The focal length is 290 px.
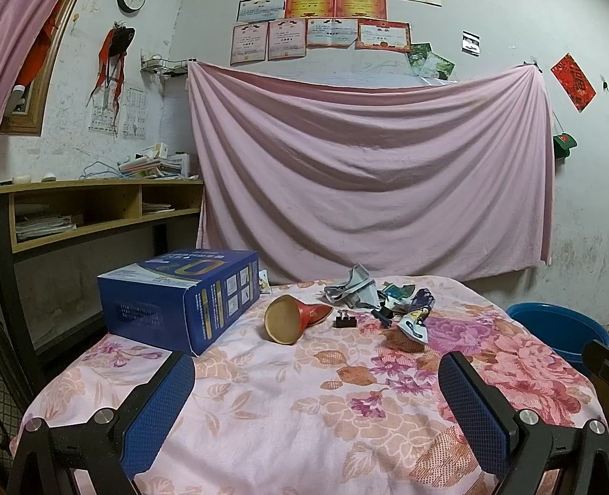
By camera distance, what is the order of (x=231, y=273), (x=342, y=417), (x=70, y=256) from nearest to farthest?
(x=342, y=417) → (x=231, y=273) → (x=70, y=256)

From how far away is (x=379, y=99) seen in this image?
1166 mm

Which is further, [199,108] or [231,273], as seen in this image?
[199,108]

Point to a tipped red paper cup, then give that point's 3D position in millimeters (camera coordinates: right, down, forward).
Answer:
[291, 319], at (-14, 72, 288)

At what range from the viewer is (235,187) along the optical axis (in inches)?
49.73

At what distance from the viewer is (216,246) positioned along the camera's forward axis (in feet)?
4.333

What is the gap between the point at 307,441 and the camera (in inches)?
6.20

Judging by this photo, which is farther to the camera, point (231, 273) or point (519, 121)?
point (519, 121)

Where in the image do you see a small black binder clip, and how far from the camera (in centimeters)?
[344, 320], 33.5 centimeters

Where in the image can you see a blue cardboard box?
[179, 302]

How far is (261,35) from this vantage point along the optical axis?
122.7 centimetres

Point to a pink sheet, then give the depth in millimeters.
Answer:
(374, 169), 1223 millimeters

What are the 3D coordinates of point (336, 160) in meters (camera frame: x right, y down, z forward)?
(0.137, -0.384, 1.238)

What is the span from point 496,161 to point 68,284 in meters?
1.936

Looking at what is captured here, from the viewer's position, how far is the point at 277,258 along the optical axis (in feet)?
4.196

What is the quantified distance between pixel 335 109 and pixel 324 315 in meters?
1.112

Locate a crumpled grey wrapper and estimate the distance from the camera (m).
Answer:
(352, 289), 0.411 m

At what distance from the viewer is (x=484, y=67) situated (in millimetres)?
1084

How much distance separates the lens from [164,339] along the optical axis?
25.9cm

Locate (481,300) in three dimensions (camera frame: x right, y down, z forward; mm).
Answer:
(303, 86, 428)

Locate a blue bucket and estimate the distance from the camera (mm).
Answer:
(554, 331), 471 mm

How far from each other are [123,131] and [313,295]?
1.252 m

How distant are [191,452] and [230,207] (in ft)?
3.959
